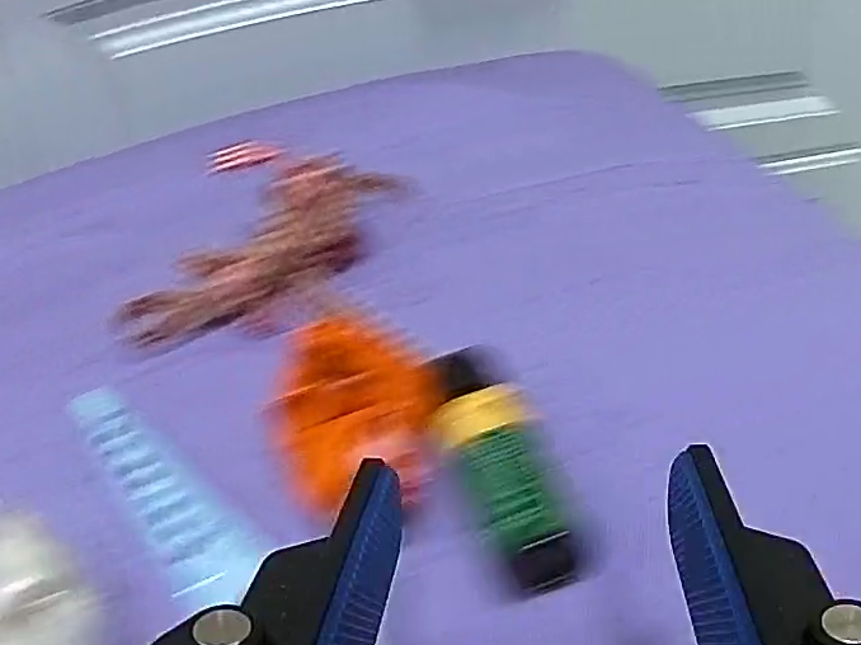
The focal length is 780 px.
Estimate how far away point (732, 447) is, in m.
0.208
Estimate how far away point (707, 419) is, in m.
0.216
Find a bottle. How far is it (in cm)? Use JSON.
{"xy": [483, 420], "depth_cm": 19.6}
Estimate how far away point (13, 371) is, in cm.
24.8
